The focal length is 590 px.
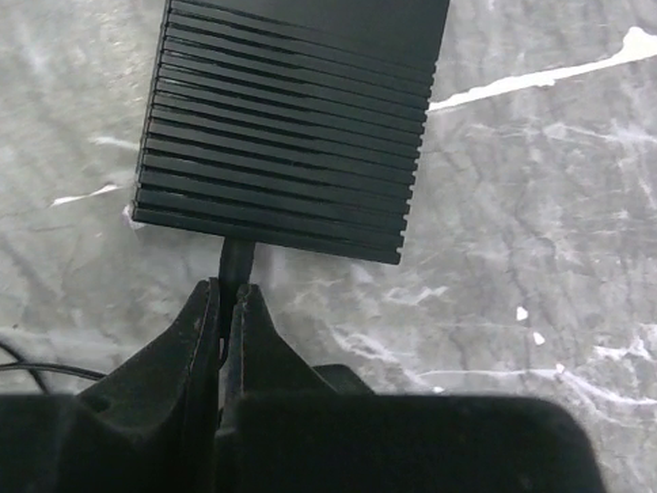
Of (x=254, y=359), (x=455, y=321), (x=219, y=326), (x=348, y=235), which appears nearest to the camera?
(x=254, y=359)

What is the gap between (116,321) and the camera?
0.15 m

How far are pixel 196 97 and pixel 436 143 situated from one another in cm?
7.8

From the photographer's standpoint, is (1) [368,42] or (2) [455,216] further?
(2) [455,216]

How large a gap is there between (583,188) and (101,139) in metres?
0.15

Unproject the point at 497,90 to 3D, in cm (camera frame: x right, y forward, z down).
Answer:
(4.9, 18.0, -4.6)

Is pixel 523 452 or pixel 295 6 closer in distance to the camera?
pixel 523 452

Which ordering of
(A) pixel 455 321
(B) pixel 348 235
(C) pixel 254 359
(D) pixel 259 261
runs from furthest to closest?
(A) pixel 455 321
(D) pixel 259 261
(B) pixel 348 235
(C) pixel 254 359

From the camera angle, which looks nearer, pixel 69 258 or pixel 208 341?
pixel 208 341

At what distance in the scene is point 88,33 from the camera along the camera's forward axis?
14.1 centimetres

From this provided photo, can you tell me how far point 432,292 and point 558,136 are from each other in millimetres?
62

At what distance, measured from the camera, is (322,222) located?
140 millimetres

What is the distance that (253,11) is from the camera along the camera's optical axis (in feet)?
0.42

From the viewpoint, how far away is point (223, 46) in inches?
5.01

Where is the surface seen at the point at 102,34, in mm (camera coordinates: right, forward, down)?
(-58, 142, -54)

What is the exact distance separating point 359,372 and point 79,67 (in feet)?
0.38

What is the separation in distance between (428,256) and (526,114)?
52mm

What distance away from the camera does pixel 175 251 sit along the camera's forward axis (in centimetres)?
15.6

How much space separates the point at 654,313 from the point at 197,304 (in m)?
0.16

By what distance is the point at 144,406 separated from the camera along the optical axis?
0.07m

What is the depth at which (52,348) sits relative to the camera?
149 mm

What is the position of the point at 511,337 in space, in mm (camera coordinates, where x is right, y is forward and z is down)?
(56, 194, 28)

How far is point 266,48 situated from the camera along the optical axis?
0.430ft
